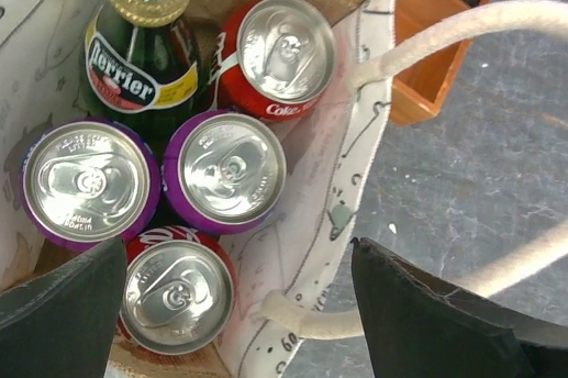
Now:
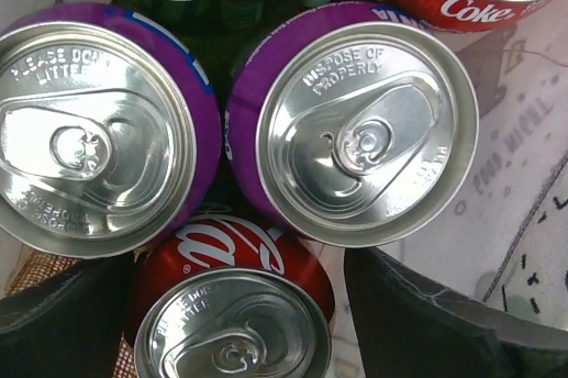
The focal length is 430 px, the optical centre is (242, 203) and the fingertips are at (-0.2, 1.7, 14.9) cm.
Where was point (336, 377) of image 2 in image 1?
[253, 321]
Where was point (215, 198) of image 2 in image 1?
[159, 221]
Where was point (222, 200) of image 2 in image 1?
[162, 223]
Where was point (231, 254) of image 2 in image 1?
[170, 237]
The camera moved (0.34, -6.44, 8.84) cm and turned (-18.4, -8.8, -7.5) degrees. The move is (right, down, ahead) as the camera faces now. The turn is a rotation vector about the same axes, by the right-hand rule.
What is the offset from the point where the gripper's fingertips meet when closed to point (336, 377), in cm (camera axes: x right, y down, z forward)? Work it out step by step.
Same point in image 1: (253, 321)
Lens distortion: small
Corrected for the turn = (253, 321) rotated by (18.4, 8.8, 7.5) degrees = (312, 186)
Parallax in y = 186 - 377 = -191 px
Pixels from centre = 186 - 203 = -17 px
Depth = (focal length × move down - pixels from centre × move ahead) / parallax = (430 × (-6.44) - (-17) × 8.84) / (-191) = (-2769.2 - (-150.28)) / (-191) = -2618.92 / (-191) = 13.7 cm
Right of the camera = (x - centre x) × depth / focal length = (336 - 242) × 13.7 / 430 = 3.0 cm
Down from the camera = (y - centre y) × depth / focal length = (377 - 203) × 13.7 / 430 = 5.5 cm
Offset = (right, down, depth) - fingertips = (3.0, 5.5, 13.7) - (-0.2, 1.7, 14.9) = (3.2, 3.8, -1.2) cm
Between the fingers? maybe
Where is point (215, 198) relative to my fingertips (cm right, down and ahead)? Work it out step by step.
Same point in image 1: (159, 221)
Lens distortion: small
Corrected for the turn = (159, 221) rotated by (18.4, 8.8, 7.5) degrees = (232, 74)
Parallax in y = 74 - 198 = -124 px
Pixels from centre = 74 - 203 = -129 px
Depth = (focal length × move down - pixels from centre × move ahead) / parallax = (430 × (-6.44) - (-129) × 8.84) / (-124) = (-2769.2 - (-1140.36)) / (-124) = -1628.84 / (-124) = 13.1 cm
Right of the camera = (x - centre x) × depth / focal length = (215 - 242) × 13.1 / 430 = -0.8 cm
Down from the camera = (y - centre y) × depth / focal length = (198 - 203) × 13.1 / 430 = -0.2 cm
Offset = (right, down, depth) - fingertips = (-0.8, -0.2, 13.1) - (-0.2, 1.7, 14.9) = (-0.6, -1.9, -1.8) cm
Between the fingers? no
